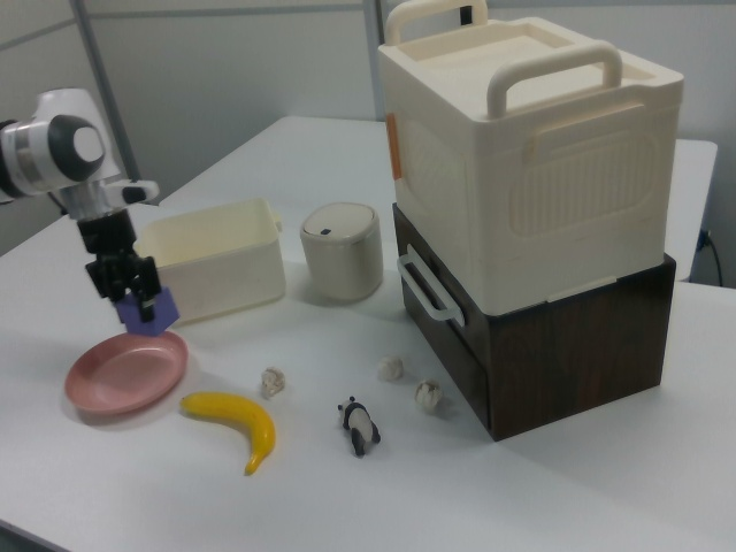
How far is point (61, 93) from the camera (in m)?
0.959
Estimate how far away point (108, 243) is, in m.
1.022
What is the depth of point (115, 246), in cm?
102.6
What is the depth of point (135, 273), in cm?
105.7
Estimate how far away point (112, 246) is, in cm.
102.4
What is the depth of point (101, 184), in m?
0.999
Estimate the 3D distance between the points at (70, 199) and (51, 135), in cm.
13.6
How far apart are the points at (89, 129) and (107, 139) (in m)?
0.075
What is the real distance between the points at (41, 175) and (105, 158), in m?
0.121
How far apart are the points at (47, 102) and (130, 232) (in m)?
0.212
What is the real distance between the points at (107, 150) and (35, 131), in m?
0.132
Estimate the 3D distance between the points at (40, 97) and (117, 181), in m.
0.149
